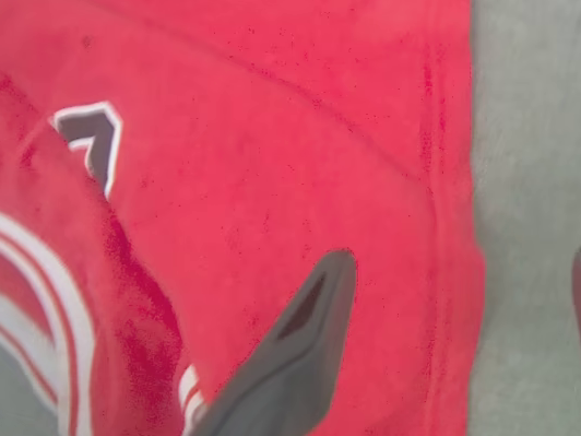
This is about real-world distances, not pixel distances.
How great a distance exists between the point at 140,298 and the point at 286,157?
87 millimetres

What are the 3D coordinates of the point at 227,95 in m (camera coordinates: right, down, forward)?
(-0.026, -0.053, 0.245)

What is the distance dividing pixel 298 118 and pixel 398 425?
133 millimetres

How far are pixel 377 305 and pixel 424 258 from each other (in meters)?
0.027

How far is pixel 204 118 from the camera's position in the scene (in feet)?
0.811

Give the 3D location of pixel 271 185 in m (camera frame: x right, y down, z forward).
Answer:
(-0.007, -0.014, 0.237)

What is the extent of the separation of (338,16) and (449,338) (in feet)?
0.481

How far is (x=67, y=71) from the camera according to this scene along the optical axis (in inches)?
10.90

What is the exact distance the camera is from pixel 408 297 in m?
0.221

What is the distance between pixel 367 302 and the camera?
0.227 metres

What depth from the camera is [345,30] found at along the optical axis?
23.6cm

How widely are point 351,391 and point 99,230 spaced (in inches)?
5.08

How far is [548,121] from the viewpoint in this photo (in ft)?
0.677

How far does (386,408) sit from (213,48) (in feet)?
0.559

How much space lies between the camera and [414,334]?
22.0 centimetres

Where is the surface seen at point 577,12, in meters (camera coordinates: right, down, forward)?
(0.121, -0.089, 0.206)

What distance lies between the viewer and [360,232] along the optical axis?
0.227 meters

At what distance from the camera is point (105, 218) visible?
0.266 meters
